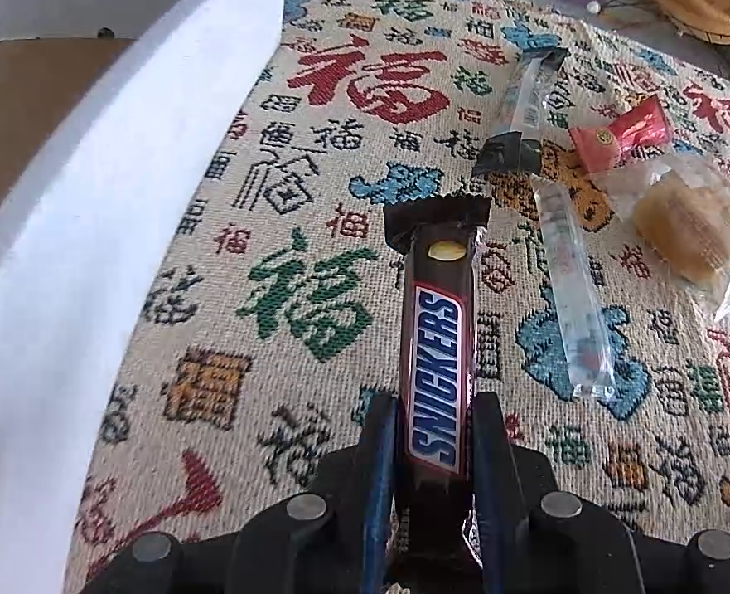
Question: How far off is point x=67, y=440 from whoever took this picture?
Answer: I'd say 0.157 metres.

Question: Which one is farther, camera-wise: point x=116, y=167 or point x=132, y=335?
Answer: Looks like point x=132, y=335.

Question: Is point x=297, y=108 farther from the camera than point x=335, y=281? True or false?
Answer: true

